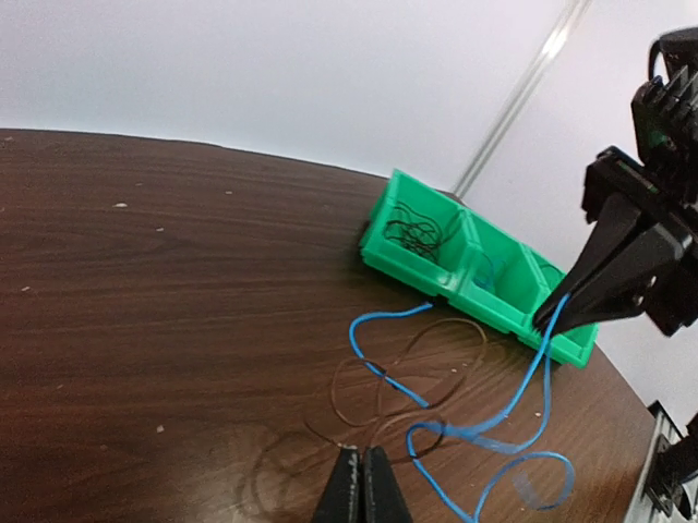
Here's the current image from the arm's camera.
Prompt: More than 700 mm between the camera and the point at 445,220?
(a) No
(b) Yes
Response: a

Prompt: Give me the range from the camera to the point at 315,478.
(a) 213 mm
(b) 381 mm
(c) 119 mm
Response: a

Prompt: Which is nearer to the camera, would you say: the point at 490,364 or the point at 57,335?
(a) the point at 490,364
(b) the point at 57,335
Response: b

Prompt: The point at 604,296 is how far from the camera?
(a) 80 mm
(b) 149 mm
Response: b

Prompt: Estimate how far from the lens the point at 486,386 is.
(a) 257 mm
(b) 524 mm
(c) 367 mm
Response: c

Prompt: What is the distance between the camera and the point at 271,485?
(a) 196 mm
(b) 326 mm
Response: a

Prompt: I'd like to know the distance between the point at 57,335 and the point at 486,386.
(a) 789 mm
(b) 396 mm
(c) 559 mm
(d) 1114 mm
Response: b

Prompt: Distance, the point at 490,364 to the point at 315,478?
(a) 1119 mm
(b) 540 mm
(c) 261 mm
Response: c

